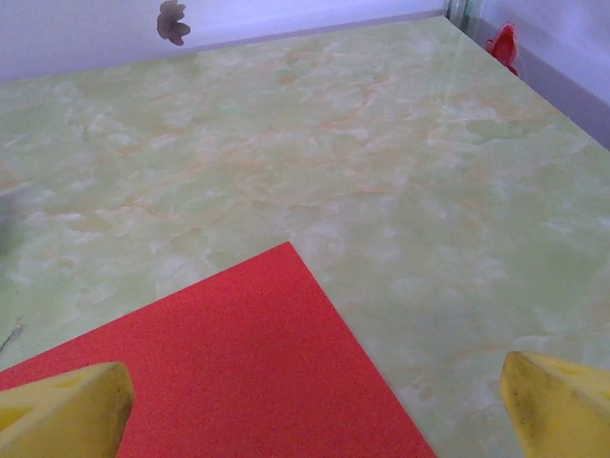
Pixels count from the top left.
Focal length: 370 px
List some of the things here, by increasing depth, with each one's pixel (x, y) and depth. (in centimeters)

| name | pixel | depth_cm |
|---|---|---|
| red plastic object | [253, 358] | 16.5 |
| red plastic object | [504, 47] | 38.7 |

